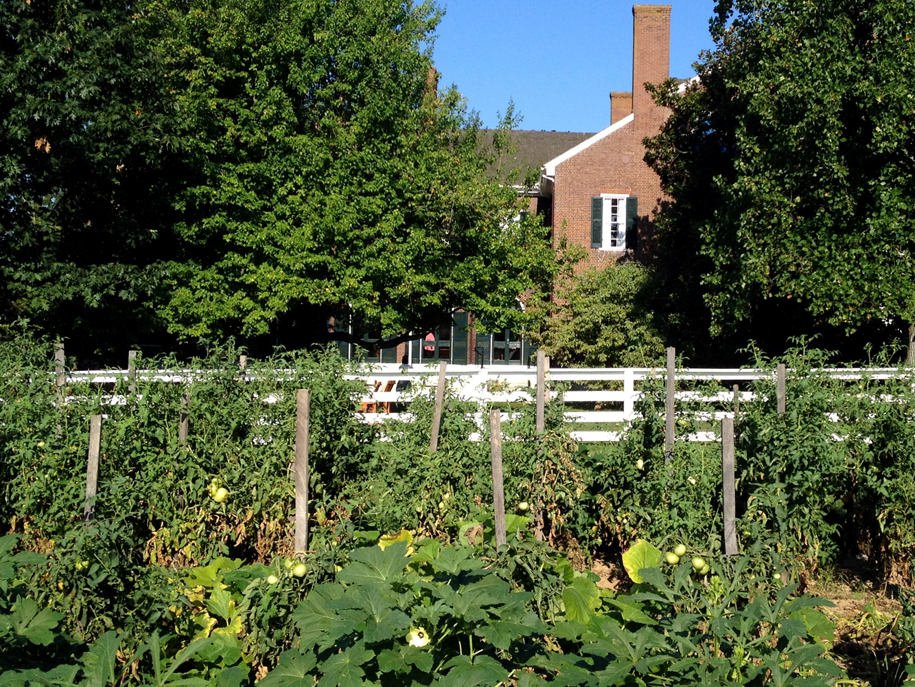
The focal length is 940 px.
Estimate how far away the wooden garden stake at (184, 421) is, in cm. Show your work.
Edges: (186, 392), (182, 443)
Physical span ~ 38.7 cm
Span in the image = sqrt((186 - 182)**2 + (443 - 392)**2) = 51 px
Depth = focal length * physical span / span in the image = 940 * 38.7 / 51 = 713.3 cm
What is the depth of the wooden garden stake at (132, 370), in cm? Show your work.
Edges: (133, 349), (132, 396)
Physical span ~ 39.2 cm
Span in the image = sqrt((133 - 132)**2 + (396 - 349)**2) = 47 px
Depth = focal length * physical span / span in the image = 940 * 39.2 / 47 = 784.0 cm
